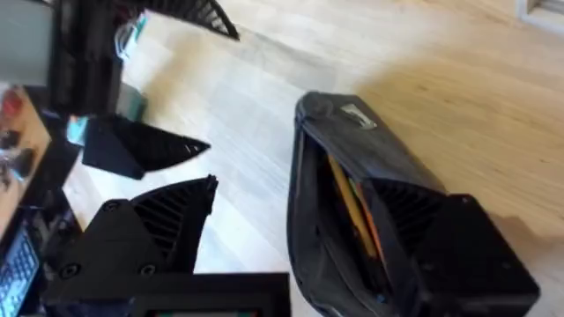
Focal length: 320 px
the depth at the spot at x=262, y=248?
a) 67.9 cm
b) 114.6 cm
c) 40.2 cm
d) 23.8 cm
c
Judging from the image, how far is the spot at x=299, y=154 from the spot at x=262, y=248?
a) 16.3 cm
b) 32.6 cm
a
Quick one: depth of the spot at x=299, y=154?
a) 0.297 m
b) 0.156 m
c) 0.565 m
a
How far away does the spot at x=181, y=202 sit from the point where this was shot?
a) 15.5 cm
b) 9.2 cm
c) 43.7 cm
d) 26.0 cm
a
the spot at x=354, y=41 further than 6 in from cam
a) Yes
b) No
a
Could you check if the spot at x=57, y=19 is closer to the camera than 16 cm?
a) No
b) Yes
a
